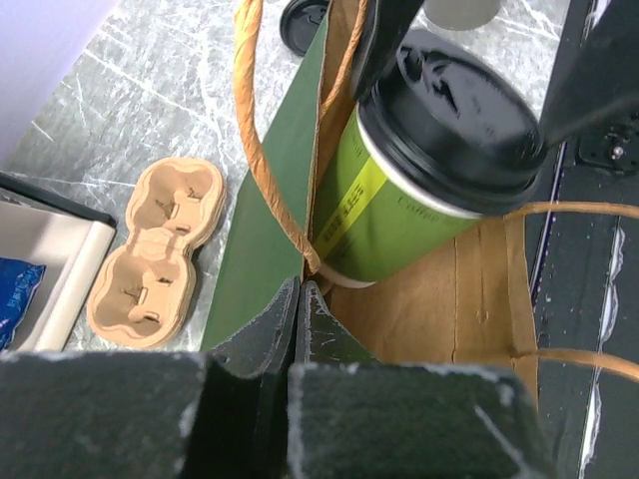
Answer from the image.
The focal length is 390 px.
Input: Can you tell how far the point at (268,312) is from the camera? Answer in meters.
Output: 0.106 m.
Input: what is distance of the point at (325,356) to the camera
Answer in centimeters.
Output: 7.8 cm.
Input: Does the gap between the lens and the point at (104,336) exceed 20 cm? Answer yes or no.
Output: Yes.
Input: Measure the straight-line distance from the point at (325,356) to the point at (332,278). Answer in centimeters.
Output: 14.8 cm.
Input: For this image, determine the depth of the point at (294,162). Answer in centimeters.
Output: 18.1 cm.
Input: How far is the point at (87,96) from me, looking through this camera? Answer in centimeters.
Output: 60.4 cm.
